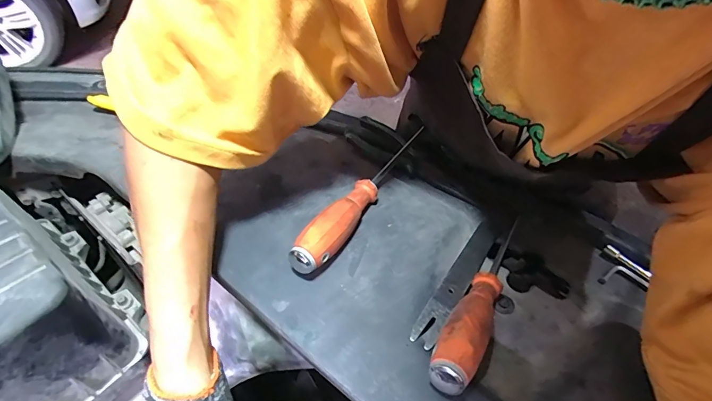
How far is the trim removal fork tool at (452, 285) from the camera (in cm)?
35.0
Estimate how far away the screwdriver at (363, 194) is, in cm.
38.8
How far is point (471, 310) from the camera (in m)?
0.32
